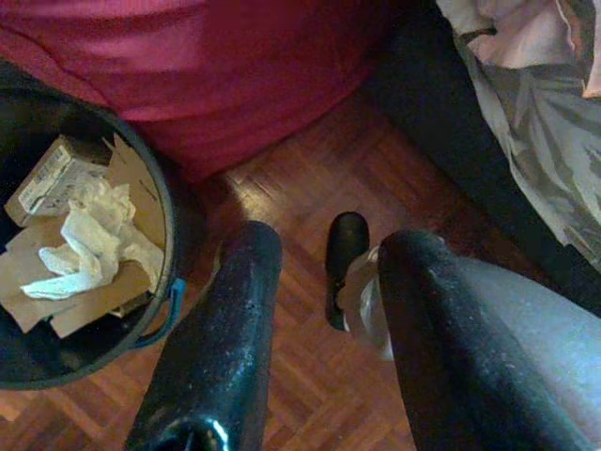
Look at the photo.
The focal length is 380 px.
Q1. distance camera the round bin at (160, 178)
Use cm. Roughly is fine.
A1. ~36 cm

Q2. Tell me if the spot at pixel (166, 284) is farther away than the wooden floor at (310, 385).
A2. no

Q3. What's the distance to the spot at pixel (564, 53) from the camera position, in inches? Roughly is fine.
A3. ~9 in

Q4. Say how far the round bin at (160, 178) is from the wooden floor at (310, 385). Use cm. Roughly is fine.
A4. ~47 cm

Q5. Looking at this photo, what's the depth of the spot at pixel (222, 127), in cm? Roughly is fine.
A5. ~46 cm

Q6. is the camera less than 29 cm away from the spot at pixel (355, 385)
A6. no

